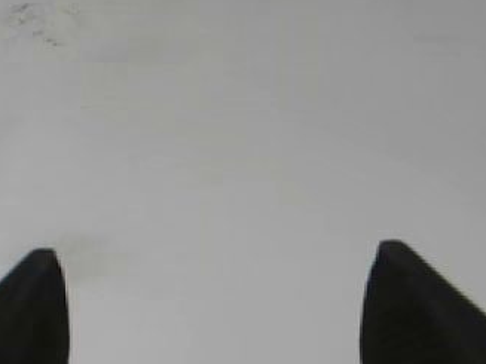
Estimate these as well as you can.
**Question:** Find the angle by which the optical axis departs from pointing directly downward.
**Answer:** 35°.

